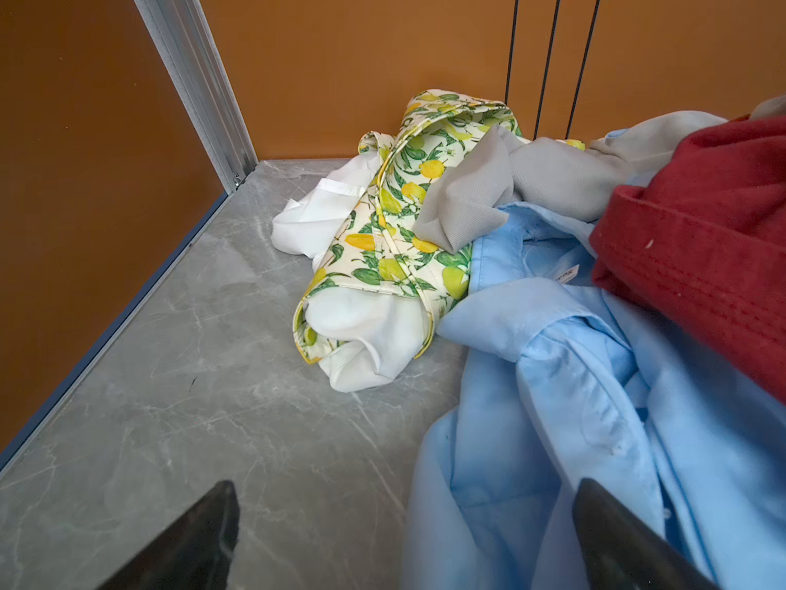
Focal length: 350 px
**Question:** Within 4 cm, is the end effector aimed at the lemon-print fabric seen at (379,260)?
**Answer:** Yes

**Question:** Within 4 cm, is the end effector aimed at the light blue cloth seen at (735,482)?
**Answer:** No

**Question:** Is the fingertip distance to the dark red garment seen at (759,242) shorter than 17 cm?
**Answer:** Yes

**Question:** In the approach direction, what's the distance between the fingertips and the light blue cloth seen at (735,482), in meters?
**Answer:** 0.010 m from the fingertips.

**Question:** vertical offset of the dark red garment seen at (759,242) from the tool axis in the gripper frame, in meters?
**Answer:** It's 0.055 m up in the gripper's frame.

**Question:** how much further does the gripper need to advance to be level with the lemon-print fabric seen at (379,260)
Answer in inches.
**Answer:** 6.1 in.

